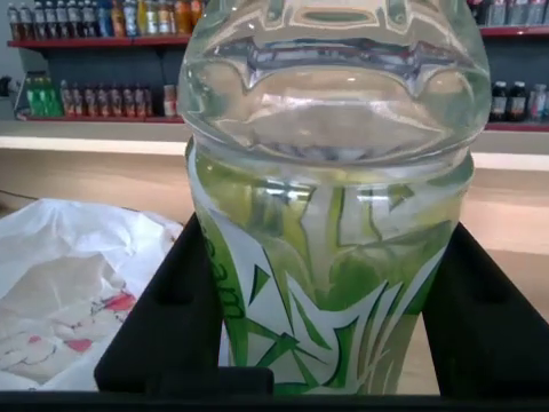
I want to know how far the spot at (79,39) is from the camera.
1933 mm or so.
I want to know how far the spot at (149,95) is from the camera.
2047 mm or so.
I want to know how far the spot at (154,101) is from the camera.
2131 mm or so.
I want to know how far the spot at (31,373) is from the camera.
378 mm or so.
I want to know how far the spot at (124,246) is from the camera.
518 mm or so.
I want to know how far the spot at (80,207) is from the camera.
506 mm or so.
